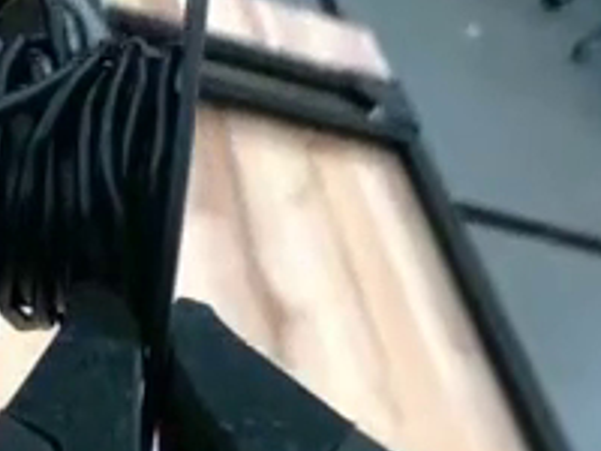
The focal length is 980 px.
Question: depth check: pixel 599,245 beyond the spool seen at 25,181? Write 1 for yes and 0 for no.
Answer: 1

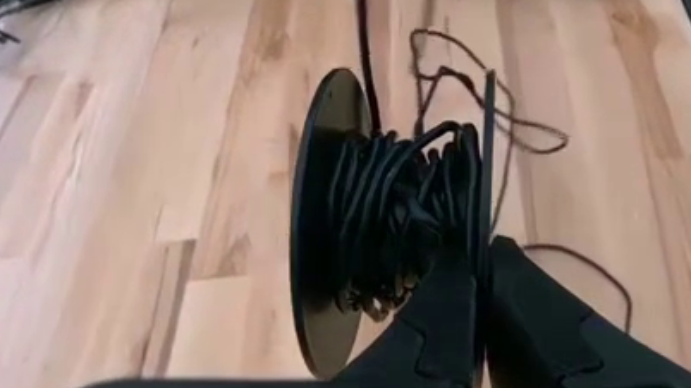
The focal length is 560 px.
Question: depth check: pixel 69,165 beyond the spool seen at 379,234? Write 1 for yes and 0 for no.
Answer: 1

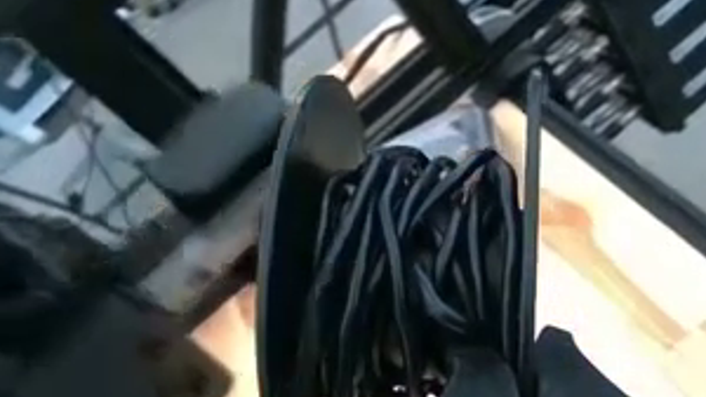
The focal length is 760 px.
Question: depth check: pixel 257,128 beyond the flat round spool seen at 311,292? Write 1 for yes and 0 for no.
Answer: 1

